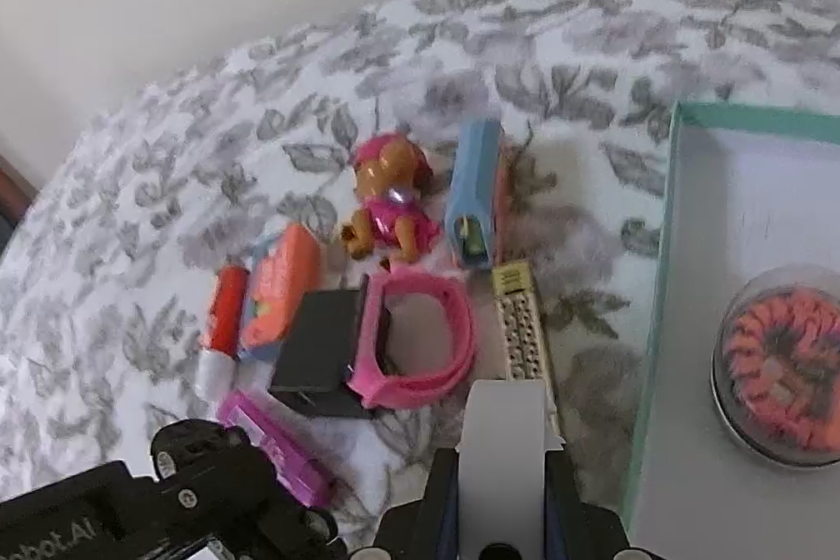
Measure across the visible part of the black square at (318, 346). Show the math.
Real size ≈ 5.5 cm
Endpoints: (317, 291), (320, 418)
Apparent size = √((320 - 317)² + (418 - 291)²) = 127 px
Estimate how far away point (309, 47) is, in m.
0.408
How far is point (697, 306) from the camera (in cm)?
19.3
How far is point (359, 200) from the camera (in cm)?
27.6
